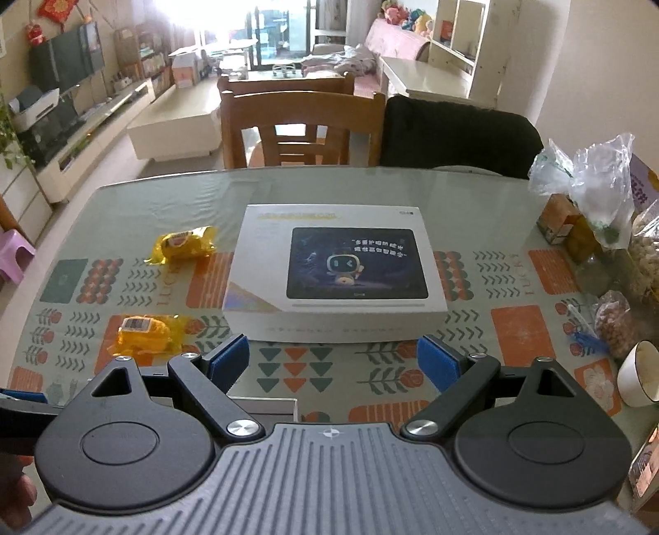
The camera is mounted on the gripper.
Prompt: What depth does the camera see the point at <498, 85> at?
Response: The point at <498, 85> has a depth from the camera of 40.4 in.

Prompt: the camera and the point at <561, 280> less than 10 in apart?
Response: no

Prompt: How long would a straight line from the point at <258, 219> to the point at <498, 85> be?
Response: Measured point to point, the point at <258, 219> and the point at <498, 85> are 49.7 in apart.

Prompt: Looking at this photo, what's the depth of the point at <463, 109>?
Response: The camera is separated from the point at <463, 109> by 25.3 in.

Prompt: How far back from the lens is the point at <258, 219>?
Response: Seen from the camera, the point at <258, 219> lies at a depth of 15.9 in.

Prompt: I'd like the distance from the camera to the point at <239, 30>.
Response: Along the camera's viewing axis, the point at <239, 30> is 121.8 in out.

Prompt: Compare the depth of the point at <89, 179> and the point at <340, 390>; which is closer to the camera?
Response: For the point at <89, 179> versus the point at <340, 390>, closer to the camera is the point at <340, 390>.

